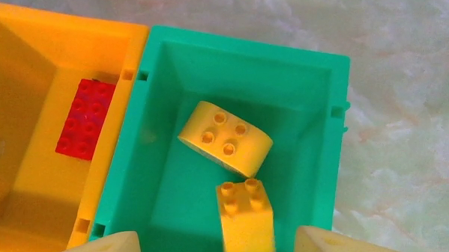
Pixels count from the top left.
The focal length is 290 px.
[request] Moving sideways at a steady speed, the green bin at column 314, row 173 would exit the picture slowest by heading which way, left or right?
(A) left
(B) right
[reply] A
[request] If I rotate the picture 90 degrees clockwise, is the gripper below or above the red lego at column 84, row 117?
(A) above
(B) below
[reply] B
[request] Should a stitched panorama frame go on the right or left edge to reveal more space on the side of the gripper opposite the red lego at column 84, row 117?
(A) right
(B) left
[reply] A
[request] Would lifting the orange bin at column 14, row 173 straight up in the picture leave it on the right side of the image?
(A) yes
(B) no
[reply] B
